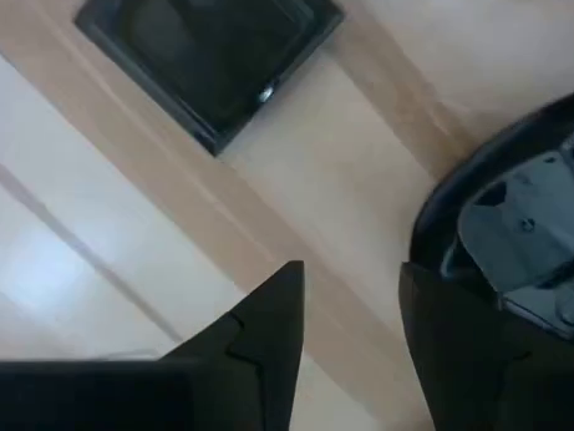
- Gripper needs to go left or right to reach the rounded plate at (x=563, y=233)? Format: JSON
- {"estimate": "right"}
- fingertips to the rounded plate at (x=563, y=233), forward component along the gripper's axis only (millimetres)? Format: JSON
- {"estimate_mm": 19}
